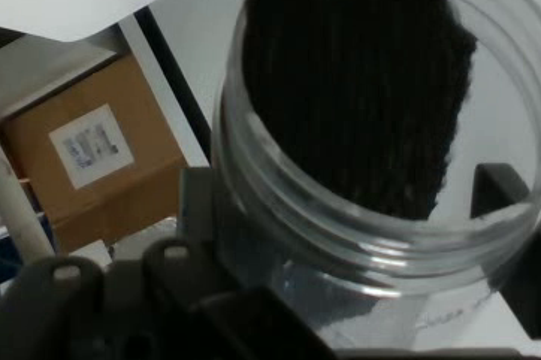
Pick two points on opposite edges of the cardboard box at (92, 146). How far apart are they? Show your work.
Actual size ~ 23.2 cm
Edges: (65, 91), (135, 231)
Size in the image = sqrt((135 - 65)**2 + (231 - 91)**2) = 157 px
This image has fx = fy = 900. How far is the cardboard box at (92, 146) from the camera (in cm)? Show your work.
Depth = focal length * actual size / size in the image = 900 * 23.2 / 157 = 133.0 cm
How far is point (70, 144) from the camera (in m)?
1.35
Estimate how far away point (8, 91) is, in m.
1.20
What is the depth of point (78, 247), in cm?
134.9
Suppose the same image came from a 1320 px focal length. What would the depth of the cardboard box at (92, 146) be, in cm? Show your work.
Depth = focal length * actual size / size in the image = 1320 * 23.2 / 157 = 195.1 cm
